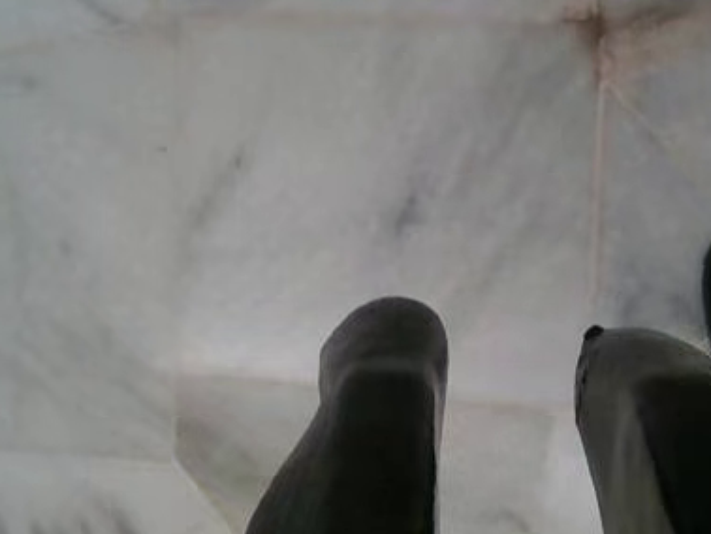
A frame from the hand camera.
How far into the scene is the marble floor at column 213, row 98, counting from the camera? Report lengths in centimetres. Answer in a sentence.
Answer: The camera sees the marble floor at column 213, row 98 at a depth of 72.8 cm.
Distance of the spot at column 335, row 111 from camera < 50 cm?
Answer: nope
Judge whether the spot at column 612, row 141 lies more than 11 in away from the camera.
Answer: yep
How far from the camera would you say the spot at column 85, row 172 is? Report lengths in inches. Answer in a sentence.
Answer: From the lens, the spot at column 85, row 172 is about 30.7 in away.
